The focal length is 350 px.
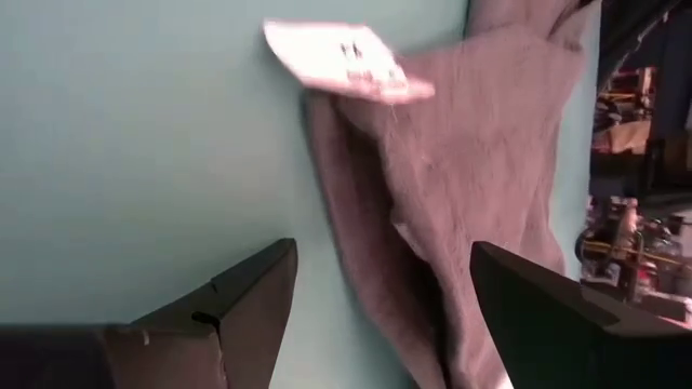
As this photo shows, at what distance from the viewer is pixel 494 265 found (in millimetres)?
89

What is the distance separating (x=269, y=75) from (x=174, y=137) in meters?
0.035

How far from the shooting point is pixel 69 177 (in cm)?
7.0

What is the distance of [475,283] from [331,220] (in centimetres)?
5.4

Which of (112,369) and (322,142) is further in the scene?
(322,142)

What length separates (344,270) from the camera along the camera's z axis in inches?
5.46

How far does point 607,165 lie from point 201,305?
0.494 m

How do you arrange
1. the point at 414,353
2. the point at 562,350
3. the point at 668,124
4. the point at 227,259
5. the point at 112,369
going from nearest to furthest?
the point at 112,369 < the point at 562,350 < the point at 227,259 < the point at 414,353 < the point at 668,124

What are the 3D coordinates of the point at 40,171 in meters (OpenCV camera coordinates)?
(-0.059, -0.005, 0.066)

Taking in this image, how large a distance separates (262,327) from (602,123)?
49.2 centimetres

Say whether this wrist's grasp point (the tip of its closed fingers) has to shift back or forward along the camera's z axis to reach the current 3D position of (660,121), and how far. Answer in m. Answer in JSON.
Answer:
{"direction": "forward", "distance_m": 0.272}

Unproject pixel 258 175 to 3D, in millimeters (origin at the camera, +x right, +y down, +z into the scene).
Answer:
(-26, -6, 106)

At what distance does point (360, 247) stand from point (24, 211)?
9.9cm

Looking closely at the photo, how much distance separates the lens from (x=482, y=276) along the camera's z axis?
0.316 ft

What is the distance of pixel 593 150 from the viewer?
0.421m

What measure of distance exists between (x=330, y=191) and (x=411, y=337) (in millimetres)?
79

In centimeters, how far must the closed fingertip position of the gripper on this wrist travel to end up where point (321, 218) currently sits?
2.8

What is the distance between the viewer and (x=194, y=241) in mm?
92

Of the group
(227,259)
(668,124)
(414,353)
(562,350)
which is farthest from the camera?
(668,124)

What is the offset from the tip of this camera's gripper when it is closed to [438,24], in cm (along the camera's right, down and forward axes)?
(3.7, -10.6, 6.7)

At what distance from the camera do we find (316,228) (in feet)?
0.411

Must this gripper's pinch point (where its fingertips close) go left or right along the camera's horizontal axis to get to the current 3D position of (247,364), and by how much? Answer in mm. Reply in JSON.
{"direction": "left", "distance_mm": 31}

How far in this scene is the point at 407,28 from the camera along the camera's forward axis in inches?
6.15

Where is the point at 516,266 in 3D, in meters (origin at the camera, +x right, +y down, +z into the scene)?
(0.041, 0.017, 0.084)

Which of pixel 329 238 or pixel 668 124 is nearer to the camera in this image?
pixel 329 238

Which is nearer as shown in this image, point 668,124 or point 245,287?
point 245,287

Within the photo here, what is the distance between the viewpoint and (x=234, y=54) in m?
0.096
